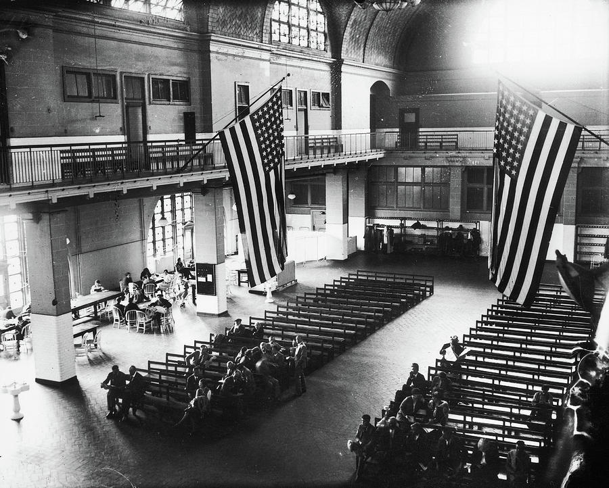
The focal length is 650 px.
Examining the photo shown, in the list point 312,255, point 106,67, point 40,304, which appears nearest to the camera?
point 40,304

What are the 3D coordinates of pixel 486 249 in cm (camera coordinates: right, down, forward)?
(971, 27, 3484)

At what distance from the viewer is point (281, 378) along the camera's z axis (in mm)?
16438

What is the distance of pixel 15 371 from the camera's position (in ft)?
59.7

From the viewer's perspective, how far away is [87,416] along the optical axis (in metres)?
15.1

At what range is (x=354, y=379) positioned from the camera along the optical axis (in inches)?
681

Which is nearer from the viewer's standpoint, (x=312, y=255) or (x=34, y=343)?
(x=34, y=343)

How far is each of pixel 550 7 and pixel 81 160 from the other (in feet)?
90.8

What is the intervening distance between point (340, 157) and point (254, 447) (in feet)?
62.2

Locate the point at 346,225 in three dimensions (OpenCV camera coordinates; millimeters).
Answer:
(2282, -1004, 35312)

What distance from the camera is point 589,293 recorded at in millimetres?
5387

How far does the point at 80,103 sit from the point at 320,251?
18109 mm

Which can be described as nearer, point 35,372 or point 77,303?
point 35,372

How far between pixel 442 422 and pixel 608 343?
891 cm

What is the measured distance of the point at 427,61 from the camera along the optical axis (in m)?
40.2

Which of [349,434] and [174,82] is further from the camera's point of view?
[174,82]

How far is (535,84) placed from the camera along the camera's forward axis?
36.6 metres

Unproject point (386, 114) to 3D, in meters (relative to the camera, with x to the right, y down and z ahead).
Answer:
(4.99, -7.87, 39.72)

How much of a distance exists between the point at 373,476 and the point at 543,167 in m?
6.30

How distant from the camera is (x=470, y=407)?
13.5 metres

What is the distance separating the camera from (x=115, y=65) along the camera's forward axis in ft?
67.6

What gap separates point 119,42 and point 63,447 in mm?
12729

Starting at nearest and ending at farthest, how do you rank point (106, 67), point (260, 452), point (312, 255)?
point (260, 452) → point (106, 67) → point (312, 255)
